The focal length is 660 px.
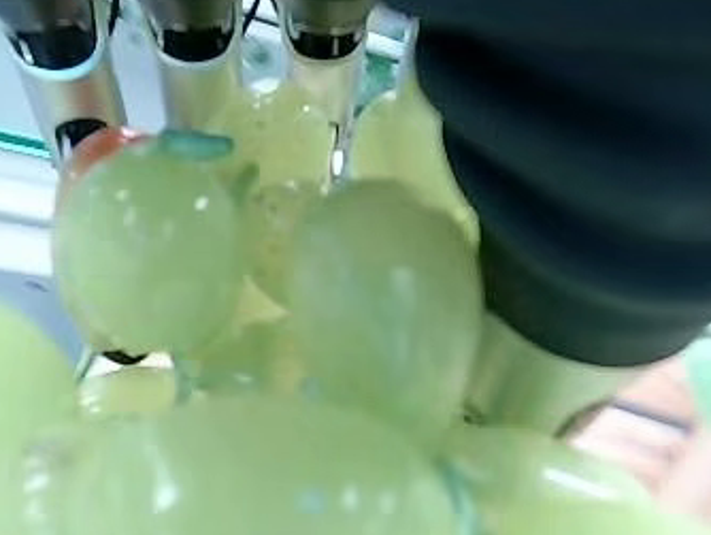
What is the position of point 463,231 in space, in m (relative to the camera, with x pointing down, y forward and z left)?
(-0.004, 0.085, -0.013)

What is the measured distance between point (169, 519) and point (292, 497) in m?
0.015

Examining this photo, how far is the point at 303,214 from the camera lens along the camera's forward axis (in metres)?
0.093

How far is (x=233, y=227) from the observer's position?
0.094 meters

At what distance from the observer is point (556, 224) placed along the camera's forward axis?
6.4cm

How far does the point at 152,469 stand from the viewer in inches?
2.99

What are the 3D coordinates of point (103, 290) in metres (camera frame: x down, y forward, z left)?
(0.003, 0.091, 0.035)

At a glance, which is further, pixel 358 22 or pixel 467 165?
pixel 358 22

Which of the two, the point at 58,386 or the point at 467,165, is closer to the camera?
the point at 467,165

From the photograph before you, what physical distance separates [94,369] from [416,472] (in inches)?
2.92

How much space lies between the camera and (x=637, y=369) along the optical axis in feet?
0.261

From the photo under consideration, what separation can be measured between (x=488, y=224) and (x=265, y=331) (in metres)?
0.037

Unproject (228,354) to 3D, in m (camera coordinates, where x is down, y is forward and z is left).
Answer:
(0.012, 0.094, 0.018)

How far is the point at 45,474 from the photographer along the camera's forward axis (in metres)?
0.086

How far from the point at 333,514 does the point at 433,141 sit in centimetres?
6.1

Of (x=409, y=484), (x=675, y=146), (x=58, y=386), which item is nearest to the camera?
(x=675, y=146)

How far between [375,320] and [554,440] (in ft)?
0.094

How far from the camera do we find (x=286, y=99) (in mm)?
130

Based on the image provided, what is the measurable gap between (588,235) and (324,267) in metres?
0.031

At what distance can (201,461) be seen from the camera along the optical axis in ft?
0.250

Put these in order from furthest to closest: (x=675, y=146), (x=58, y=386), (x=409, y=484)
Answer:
(x=58, y=386), (x=409, y=484), (x=675, y=146)

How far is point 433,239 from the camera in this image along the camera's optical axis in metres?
0.082

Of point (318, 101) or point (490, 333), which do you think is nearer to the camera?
point (490, 333)
